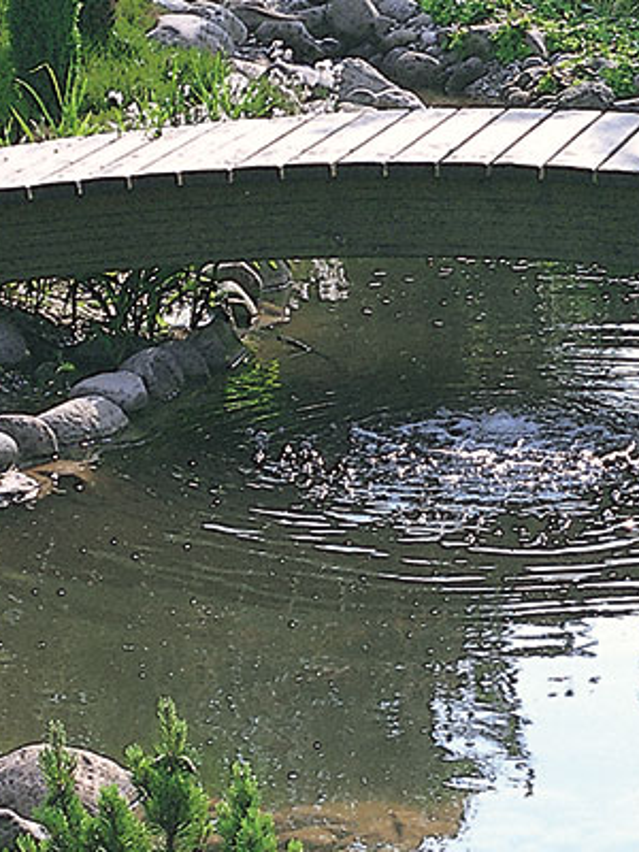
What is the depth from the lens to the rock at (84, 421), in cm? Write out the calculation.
Opposite edges: (38, 417), (130, 423)
Physical size across the view: about 29.9 cm
Size in the image = sqrt((130 - 38)^2 + (423 - 417)^2) = 92 px
Focal length: about 2120 px
Distance from the camera = focal length * physical size / size in the image = 2120 * 29.9 / 92 = 689.0 cm
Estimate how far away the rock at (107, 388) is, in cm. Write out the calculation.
Opposite edges: (74, 385), (149, 403)
Physical size across the view: about 26.5 cm
Size in the image = sqrt((149 - 74)^2 + (403 - 385)^2) = 77 px
Distance from the camera = focal length * physical size / size in the image = 2120 * 26.5 / 77 = 729.6 cm
